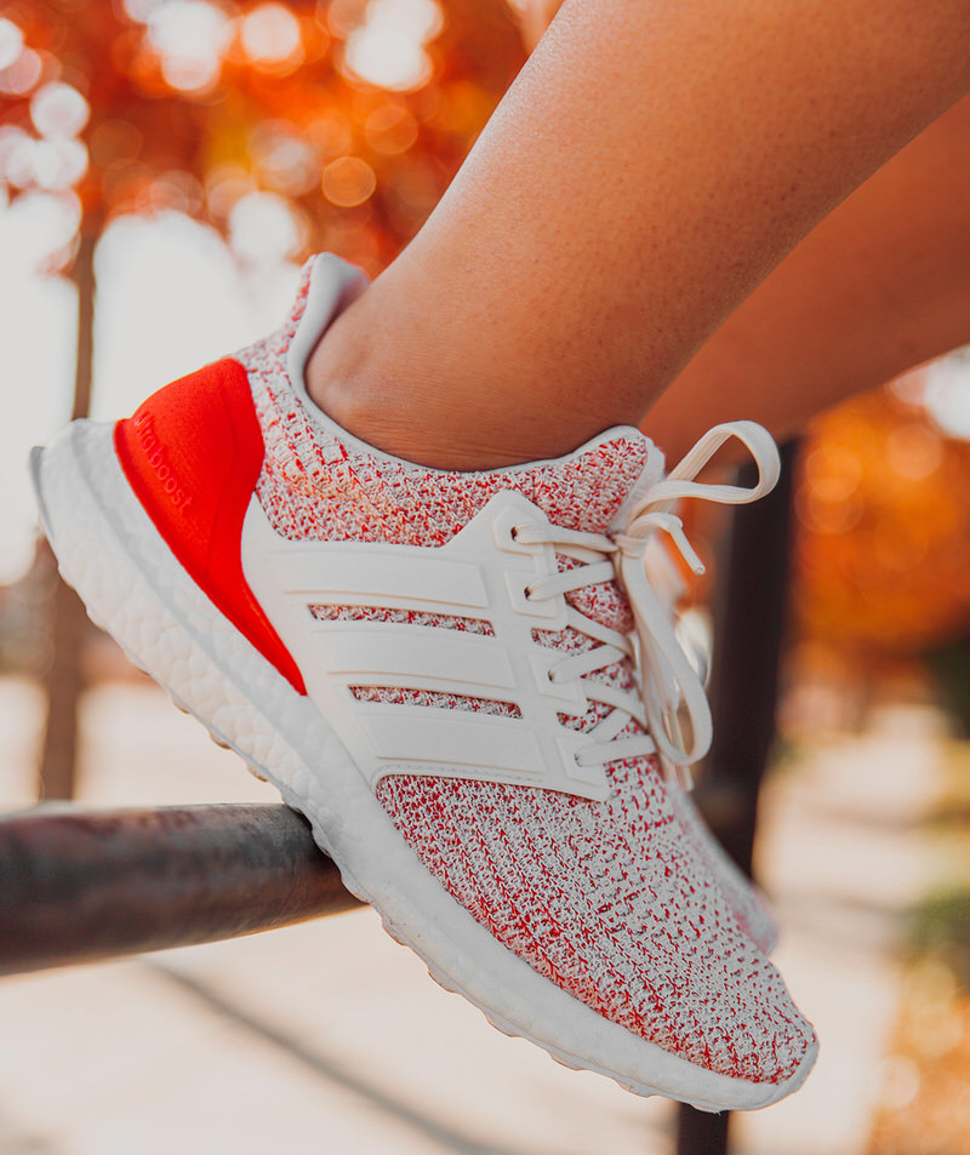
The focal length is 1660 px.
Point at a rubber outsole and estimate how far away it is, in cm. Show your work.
Pixel: (321, 773)
Endpoints: (30, 464), (697, 1107)
Span in pixels = sqrt((697 - 30)^2 + (1107 - 464)^2) = 926 px
Real span ≈ 24.7 cm
Depth = focal length * real span / span in pixels = 1660 * 24.7 / 926 = 44.3 cm
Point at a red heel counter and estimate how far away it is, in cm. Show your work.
Pixel: (204, 489)
Endpoints: (175, 382), (301, 692)
Span in pixels = sqrt((301 - 175)^2 + (692 - 382)^2) = 335 px
Real span ≈ 9.5 cm
Depth = focal length * real span / span in pixels = 1660 * 9.5 / 335 = 47.1 cm
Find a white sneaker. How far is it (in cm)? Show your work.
Pixel: (445, 699)
Endpoints: (160, 390), (791, 1087)
Span in pixels = sqrt((791 - 160)^2 + (1087 - 390)^2) = 940 px
Real span ≈ 25.6 cm
Depth = focal length * real span / span in pixels = 1660 * 25.6 / 940 = 45.2 cm
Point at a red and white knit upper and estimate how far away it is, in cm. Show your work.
Pixel: (547, 842)
Endpoints: (292, 315), (723, 1073)
Span in pixels = sqrt((723 - 292)^2 + (1073 - 315)^2) = 872 px
Real span ≈ 23.5 cm
Depth = focal length * real span / span in pixels = 1660 * 23.5 / 872 = 44.7 cm
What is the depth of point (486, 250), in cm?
43.0
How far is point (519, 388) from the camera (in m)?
0.44
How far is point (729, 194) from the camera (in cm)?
40.8
